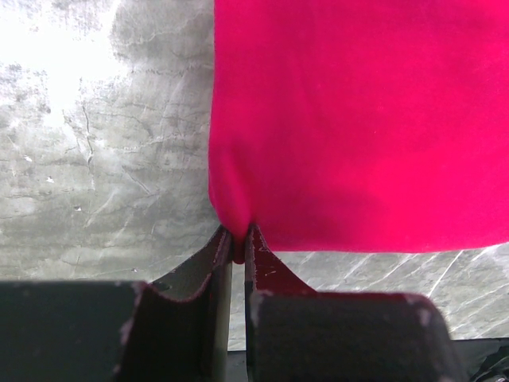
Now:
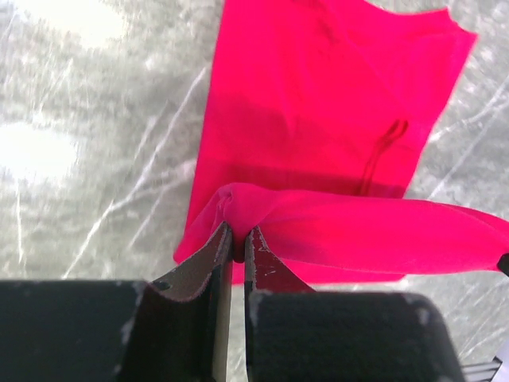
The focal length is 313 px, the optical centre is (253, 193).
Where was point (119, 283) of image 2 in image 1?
on the gripper
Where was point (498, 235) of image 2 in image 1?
moved
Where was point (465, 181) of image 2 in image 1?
out of view
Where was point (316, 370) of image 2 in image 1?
on the gripper
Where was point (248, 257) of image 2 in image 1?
on the gripper
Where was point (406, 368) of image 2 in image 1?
on the gripper
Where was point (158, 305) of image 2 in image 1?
on the gripper
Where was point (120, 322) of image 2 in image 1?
on the gripper
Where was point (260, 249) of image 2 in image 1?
on the gripper
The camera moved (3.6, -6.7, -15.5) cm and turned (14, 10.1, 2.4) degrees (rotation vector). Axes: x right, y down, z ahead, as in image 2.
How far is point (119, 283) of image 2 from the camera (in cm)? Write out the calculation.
Match in image 1: it moves with the camera, so can't triangulate
Depth ≈ 3.4 cm
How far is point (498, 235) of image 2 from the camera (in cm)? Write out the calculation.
Match in image 1: it moved, so can't triangulate
Depth ≈ 21.3 cm
